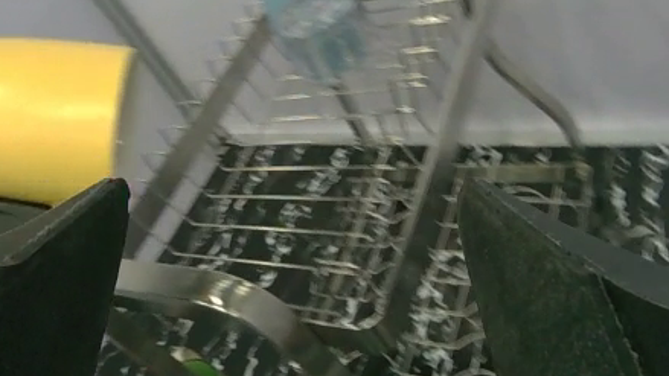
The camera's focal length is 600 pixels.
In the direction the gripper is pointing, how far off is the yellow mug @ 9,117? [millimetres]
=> Approx. 76 mm.
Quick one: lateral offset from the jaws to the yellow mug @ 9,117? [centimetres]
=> Around 11.7 cm left.
